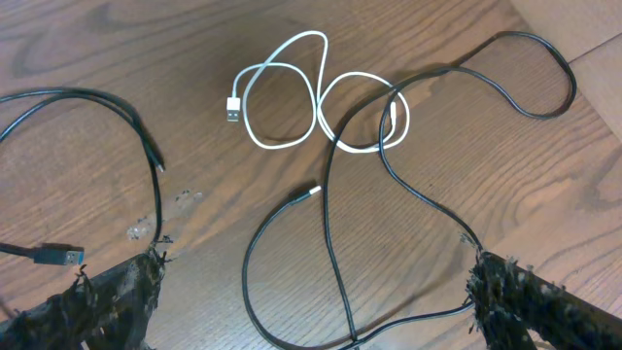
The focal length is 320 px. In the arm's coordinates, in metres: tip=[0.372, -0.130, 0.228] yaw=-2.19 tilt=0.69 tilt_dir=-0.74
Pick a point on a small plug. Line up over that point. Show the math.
Small plug: pixel (231, 101)
Where the gripper would land: (286, 265)
Error right in the picture: about -0.064 m
Error up in the picture: about 0.171 m
Picture right, in the arm's axes = (cos(yaw), sin(yaw)) = (cos(-2.19), sin(-2.19)) = (-0.580, -0.814)
Picture up, in the arm's axes = (-sin(yaw), cos(yaw)) = (0.814, -0.580)
Move = error right * picture right + error up * picture up = -0.064 * (-0.580, -0.814) + 0.171 * (0.814, -0.580) = (0.176, -0.047) m
Goal = tip + move = (0.372, -0.130) + (0.176, -0.047) = (0.548, -0.177) m
Length of the move = sqrt(0.176^2 + (-0.047)^2) = 0.182 m
Already lined up (within 0.02 m)? 0.182 >= 0.02, so no
